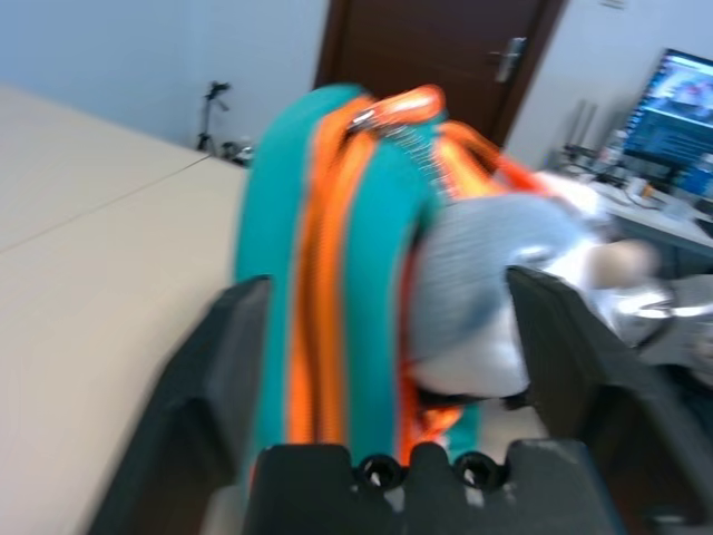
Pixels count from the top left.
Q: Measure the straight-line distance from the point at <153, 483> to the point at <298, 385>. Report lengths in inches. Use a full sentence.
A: The 3D distance between the point at <153, 483> and the point at <298, 385> comes to 3.5 inches.
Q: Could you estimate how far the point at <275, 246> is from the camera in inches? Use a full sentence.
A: Seen from the camera, the point at <275, 246> lies at a depth of 6.2 inches.
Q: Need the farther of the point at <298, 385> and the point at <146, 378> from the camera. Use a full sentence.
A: Of the point at <298, 385> and the point at <146, 378>, the one with the larger depth is the point at <146, 378>.
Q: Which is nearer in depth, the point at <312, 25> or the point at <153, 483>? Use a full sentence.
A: Of the point at <312, 25> and the point at <153, 483>, the lower depth value goes to the point at <153, 483>.
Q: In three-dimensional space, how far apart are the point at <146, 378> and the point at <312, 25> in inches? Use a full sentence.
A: The segment joining the point at <146, 378> and the point at <312, 25> has a length of 85.8 inches.
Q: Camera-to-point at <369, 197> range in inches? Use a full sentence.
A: The range from the camera to the point at <369, 197> is 6.0 inches.
